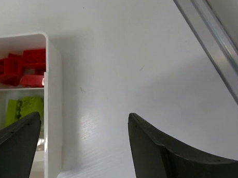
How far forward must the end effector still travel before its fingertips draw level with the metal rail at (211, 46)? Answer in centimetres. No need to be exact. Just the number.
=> 22
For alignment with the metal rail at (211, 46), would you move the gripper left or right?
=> right
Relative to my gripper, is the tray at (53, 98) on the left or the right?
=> left
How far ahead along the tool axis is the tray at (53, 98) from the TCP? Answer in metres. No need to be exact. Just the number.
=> 0.13
